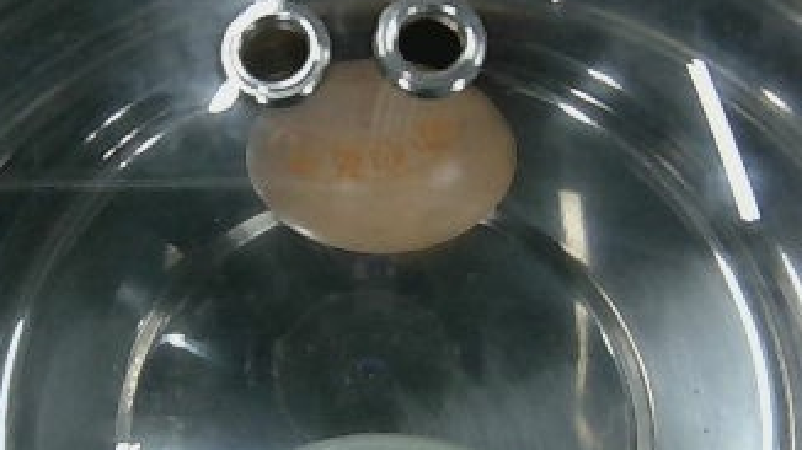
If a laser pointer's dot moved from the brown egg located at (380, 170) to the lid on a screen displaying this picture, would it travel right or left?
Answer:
Right.
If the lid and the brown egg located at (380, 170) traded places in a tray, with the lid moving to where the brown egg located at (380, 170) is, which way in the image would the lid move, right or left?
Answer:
Left.
